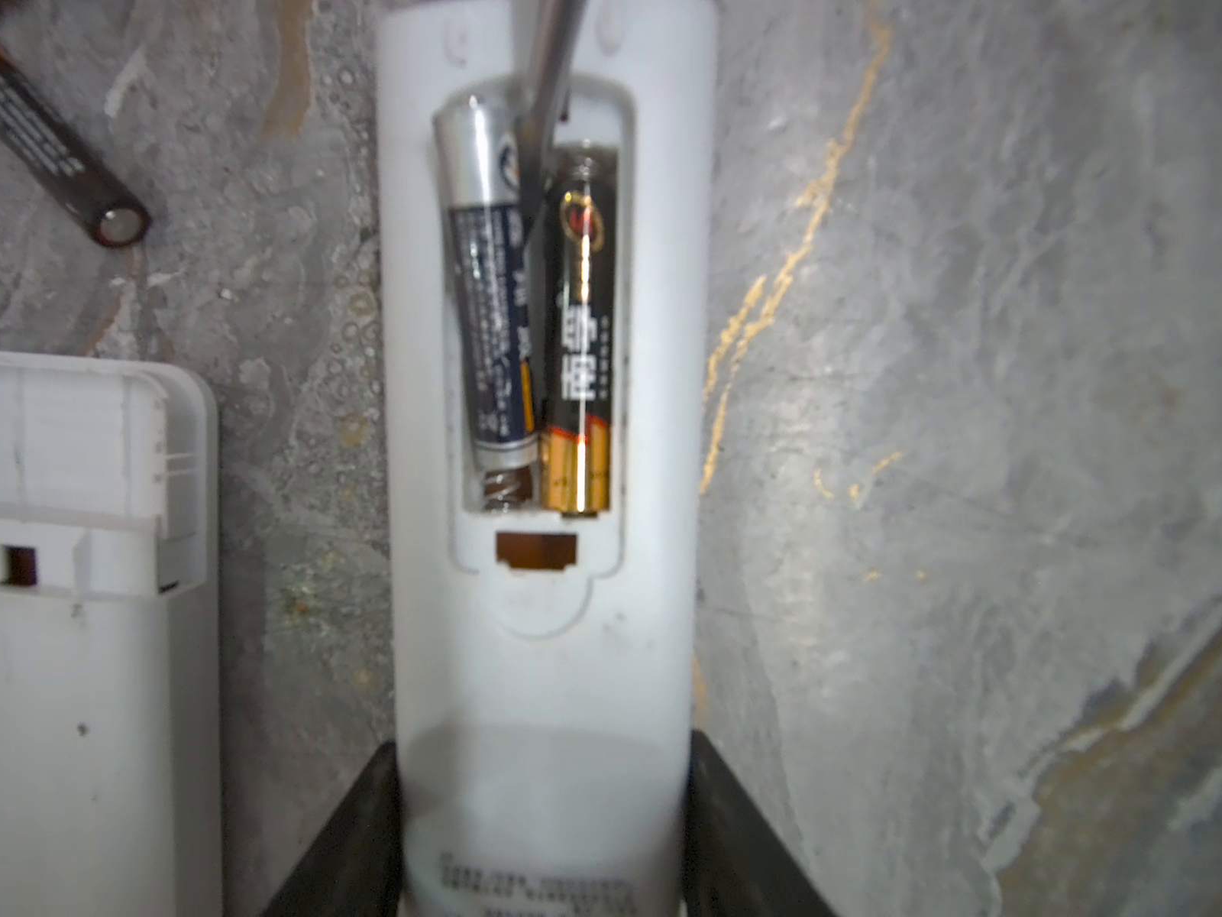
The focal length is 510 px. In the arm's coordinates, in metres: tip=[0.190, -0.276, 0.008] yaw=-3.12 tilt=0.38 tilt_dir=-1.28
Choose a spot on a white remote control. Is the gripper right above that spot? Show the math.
White remote control: at (543, 635)
Where the gripper would land: (533, 771)
Offset right in the picture ≈ 0.003 m
Offset up in the picture ≈ 0.030 m
Picture right, in the arm's axes = (cos(yaw), sin(yaw)) = (cos(-3.12), sin(-3.12)) = (-1.000, -0.022)
Picture up, in the arm's axes = (-sin(yaw), cos(yaw)) = (0.022, -1.000)
Move = offset right · picture right + offset up · picture up = 0.003 · (-1.000, -0.022) + 0.030 · (0.022, -1.000) = (-0.002, -0.030) m
Goal = tip + move = (0.190, -0.276) + (-0.002, -0.030) = (0.188, -0.306) m
Distance to move = √((-0.002)² + (-0.030)²) = 0.030 m
Lined up (within 0.02 m)? 0.030 ≥ 0.02, so no
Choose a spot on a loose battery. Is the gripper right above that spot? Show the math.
Loose battery: at (35, 127)
Where the gripper would land: (533, 771)
Offset right in the picture ≈ -0.083 m
Offset up in the picture ≈ 0.105 m
Picture right, in the arm's axes = (cos(yaw), sin(yaw)) = (cos(-3.12), sin(-3.12)) = (-1.000, -0.022)
Picture up, in the arm's axes = (-sin(yaw), cos(yaw)) = (0.022, -1.000)
Move = offset right · picture right + offset up · picture up = -0.083 · (-1.000, -0.022) + 0.105 · (0.022, -1.000) = (0.085, -0.103) m
Goal = tip + move = (0.190, -0.276) + (0.085, -0.103) = (0.275, -0.379) m
Distance to move = √(0.085² + (-0.103)²) = 0.134 m
Lined up (within 0.02 m)? 0.134 ≥ 0.02, so no
